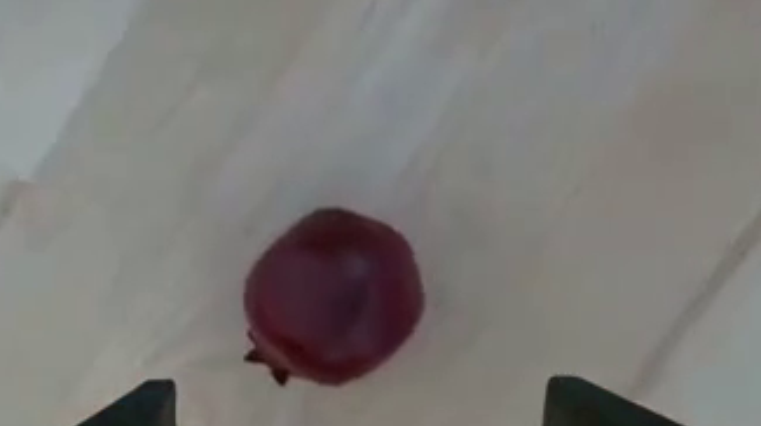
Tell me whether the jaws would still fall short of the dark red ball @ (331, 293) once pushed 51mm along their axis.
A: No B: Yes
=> B: Yes
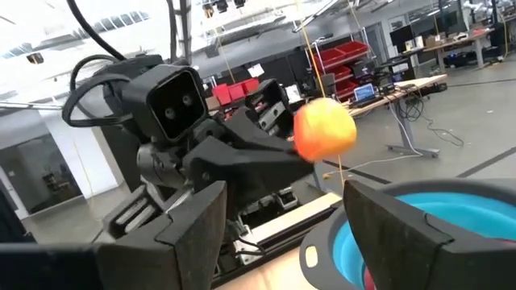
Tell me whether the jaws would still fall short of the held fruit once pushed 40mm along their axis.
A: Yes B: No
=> B: No
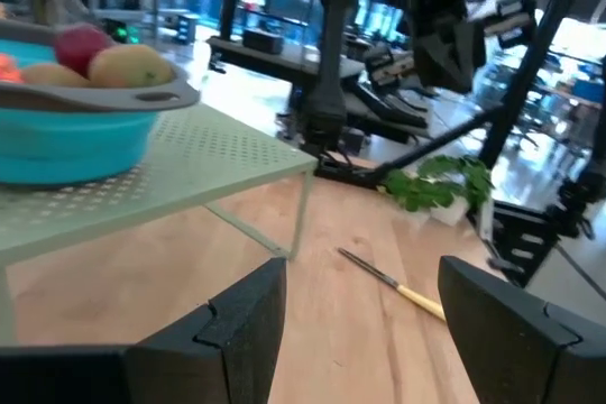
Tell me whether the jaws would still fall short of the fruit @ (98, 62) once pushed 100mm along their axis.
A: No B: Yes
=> B: Yes
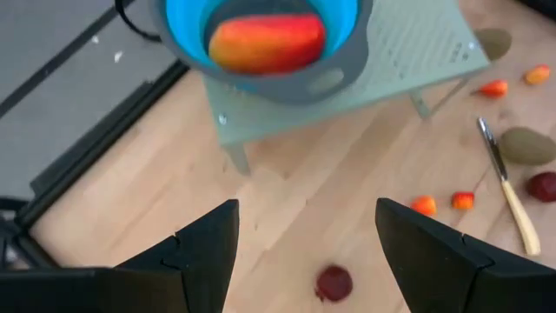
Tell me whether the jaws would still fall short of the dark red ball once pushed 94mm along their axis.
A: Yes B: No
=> A: Yes
